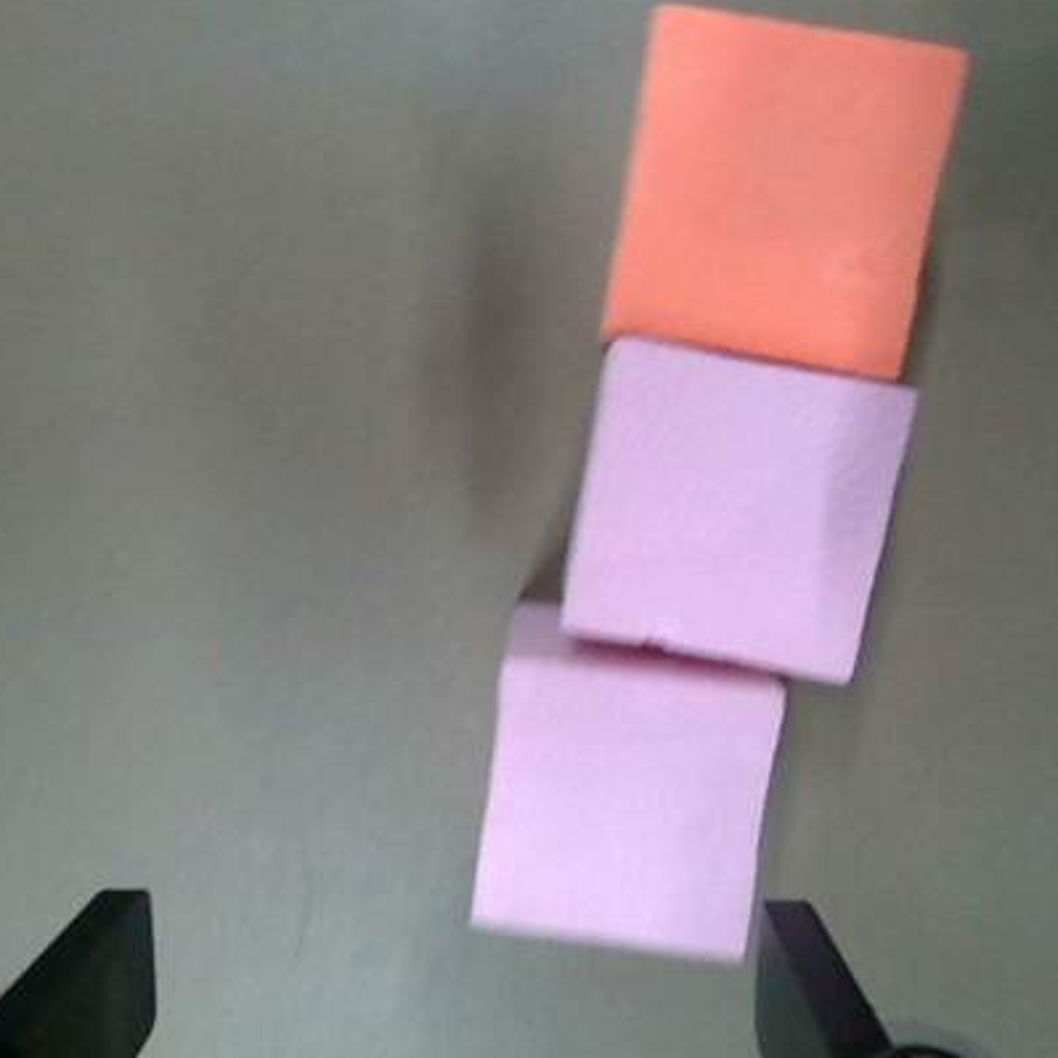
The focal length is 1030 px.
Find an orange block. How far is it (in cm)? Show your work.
Location: (788, 141)
Edge pixels: (757, 357), (811, 28)
Size in the image = sqrt((811 - 757)^2 + (357 - 28)^2) = 333 px
True size ≈ 6.0 cm
Distance from the camera = focal length * true size / size in the image = 1030 * 6.0 / 333 = 18.6 cm
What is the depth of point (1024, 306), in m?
0.25
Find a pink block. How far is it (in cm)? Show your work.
Location: (741, 475)
Edge pixels: (585, 483), (885, 538)
Size in the image = sqrt((885 - 585)^2 + (538 - 483)^2) = 305 px
True size ≈ 5.9 cm
Distance from the camera = focal length * true size / size in the image = 1030 * 5.9 / 305 = 19.9 cm
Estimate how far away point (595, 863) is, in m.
0.21
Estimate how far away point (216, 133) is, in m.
0.26
